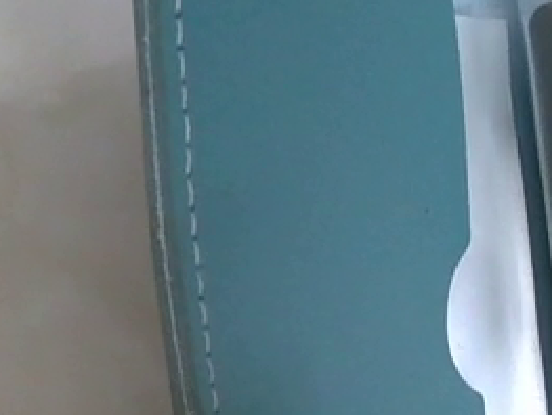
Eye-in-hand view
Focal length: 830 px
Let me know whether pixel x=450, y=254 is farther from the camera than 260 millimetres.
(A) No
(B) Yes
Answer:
(A)
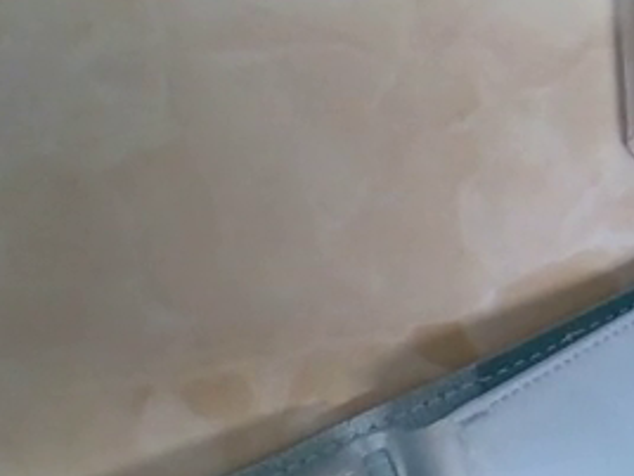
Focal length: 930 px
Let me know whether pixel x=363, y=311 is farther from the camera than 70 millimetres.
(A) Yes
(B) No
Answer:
(A)
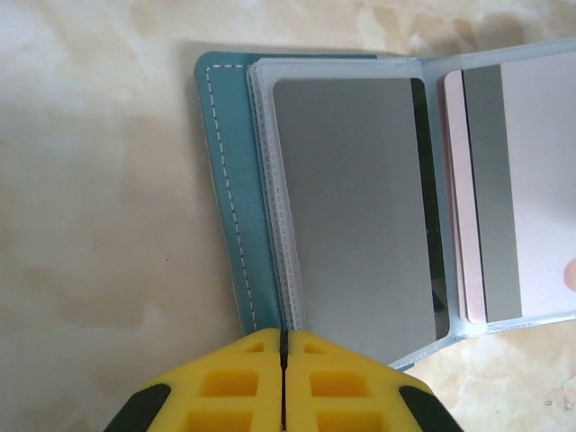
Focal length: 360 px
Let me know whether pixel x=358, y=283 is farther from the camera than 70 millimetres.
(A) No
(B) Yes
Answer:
(B)
